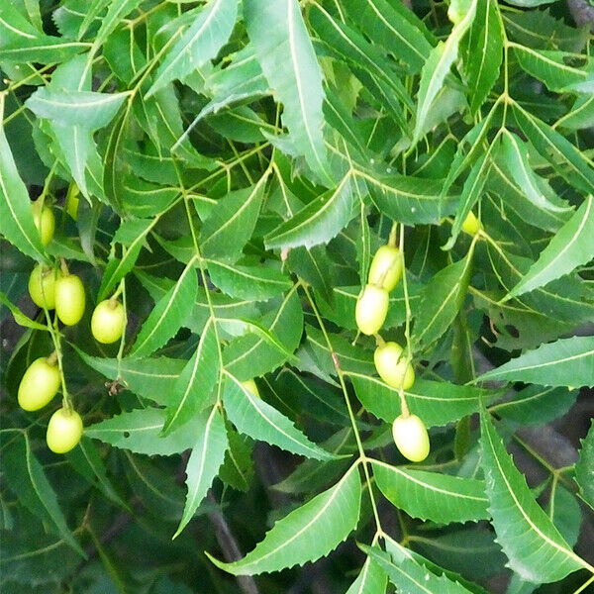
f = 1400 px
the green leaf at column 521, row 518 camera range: 15.3in.
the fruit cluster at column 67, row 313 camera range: 17.5in.
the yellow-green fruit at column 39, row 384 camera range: 17.9in.
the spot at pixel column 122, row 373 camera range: 17.4in.
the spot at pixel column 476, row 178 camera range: 14.3in.
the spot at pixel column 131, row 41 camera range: 15.4in.
